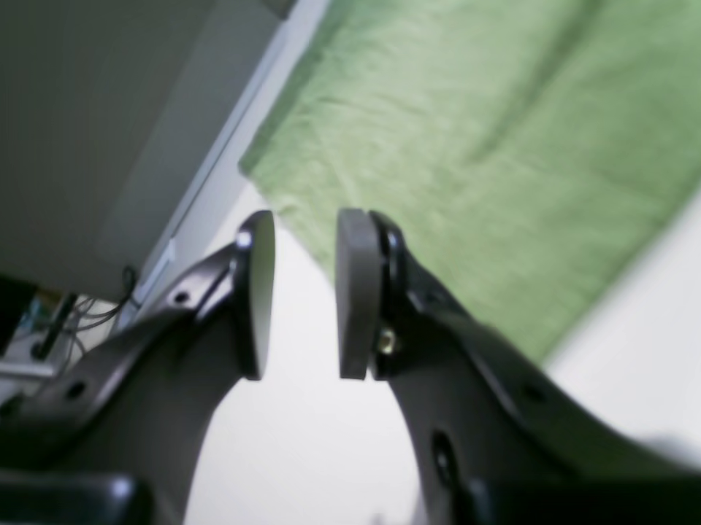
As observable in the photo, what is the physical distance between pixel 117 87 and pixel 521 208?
637 millimetres

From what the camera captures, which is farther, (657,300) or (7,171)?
(7,171)

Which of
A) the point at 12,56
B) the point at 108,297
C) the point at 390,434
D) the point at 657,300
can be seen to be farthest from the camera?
the point at 108,297

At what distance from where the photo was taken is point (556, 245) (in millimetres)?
201

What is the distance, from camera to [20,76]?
532 millimetres

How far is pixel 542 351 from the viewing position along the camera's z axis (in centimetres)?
18.8

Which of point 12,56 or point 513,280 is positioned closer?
point 513,280

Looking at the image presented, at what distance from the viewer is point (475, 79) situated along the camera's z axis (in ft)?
0.919

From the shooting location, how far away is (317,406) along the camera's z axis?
0.949ft

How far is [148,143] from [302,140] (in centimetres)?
36.4

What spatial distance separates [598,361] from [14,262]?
862 millimetres

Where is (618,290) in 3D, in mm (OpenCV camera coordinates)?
(112, 12, 176)

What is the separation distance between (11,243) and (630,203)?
0.852 metres

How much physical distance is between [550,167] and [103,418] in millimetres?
226

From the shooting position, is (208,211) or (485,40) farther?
(208,211)

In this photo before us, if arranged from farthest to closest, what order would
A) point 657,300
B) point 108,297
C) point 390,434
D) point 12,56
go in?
point 108,297 → point 12,56 → point 390,434 → point 657,300

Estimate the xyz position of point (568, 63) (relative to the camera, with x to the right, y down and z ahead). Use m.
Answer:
(0.119, -0.110, 0.229)

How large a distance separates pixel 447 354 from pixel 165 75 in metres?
0.701

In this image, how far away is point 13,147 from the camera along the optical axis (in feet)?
1.875

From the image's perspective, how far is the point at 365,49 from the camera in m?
0.410

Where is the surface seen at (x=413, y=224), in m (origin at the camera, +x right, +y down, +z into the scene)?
(0.042, -0.026, 0.277)

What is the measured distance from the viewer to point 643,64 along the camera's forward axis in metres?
0.198

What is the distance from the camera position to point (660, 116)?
0.186 metres
